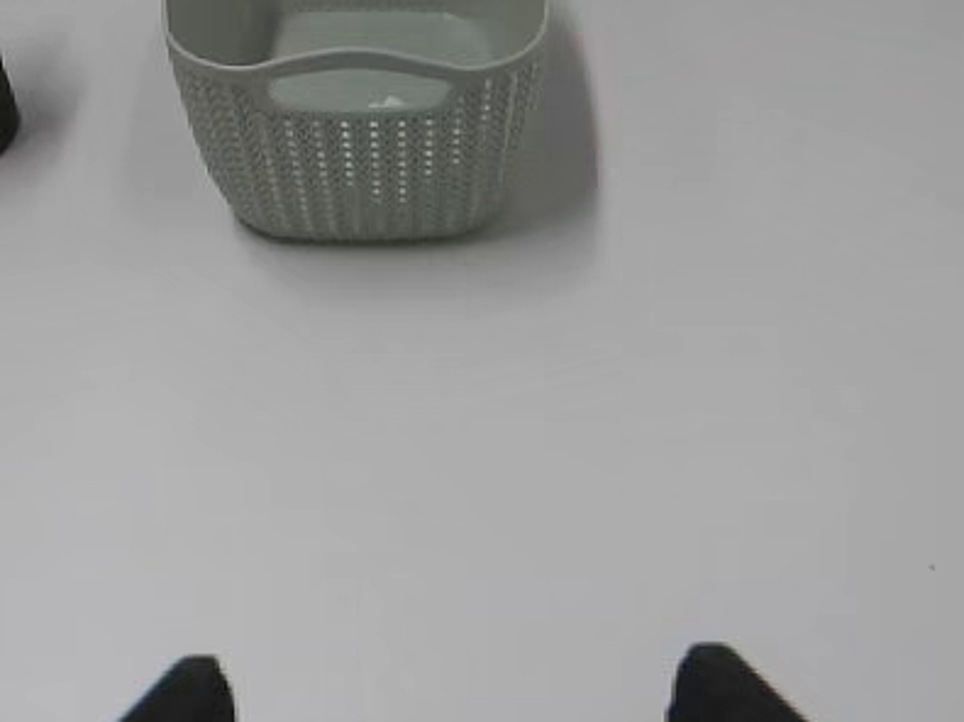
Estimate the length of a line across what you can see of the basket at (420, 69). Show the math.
Physical span: about 13.1 cm
Opposite edges: (181, 97), (538, 97)
Span in the image = 538 - 181 = 357 px
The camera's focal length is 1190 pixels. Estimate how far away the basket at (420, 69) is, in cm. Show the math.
Depth = focal length * physical span / span in the image = 1190 * 13.1 / 357 = 43.7 cm
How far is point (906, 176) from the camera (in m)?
0.517
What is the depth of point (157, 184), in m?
0.514
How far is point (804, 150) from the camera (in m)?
0.528
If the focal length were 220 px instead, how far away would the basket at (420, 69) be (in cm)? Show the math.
Depth = focal length * physical span / span in the image = 220 * 13.1 / 357 = 8.1 cm
